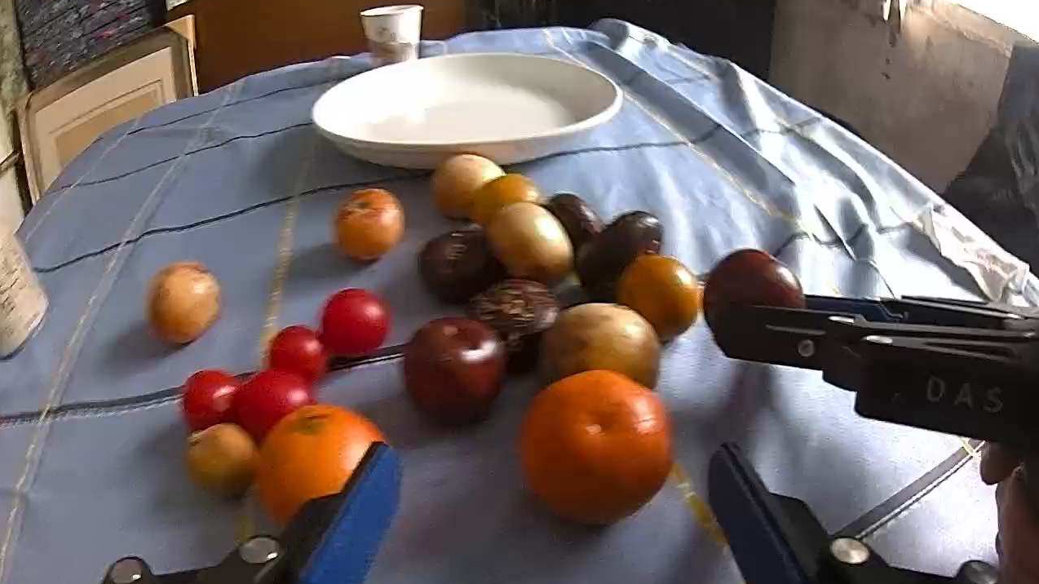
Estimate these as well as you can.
Scanning this photo from top to bottom, which do you reach first, the paper cup or the orange located at column 594, row 438?
the paper cup

Would `dist(the paper cup) > dist(the orange located at column 594, row 438)` evaluate to true, with dist measured from the camera?
yes

Which side of the paper cup is the inner side, facing the orange located at column 594, row 438, in the image, left or right?
right

Starting at the orange located at column 594, row 438 and applying the offset to the paper cup twice, on which side of the paper cup do you land, right or left?
left

If your eyes travel down the frame, which of the paper cup or the orange located at column 594, row 438 is the final one they meet?
the orange

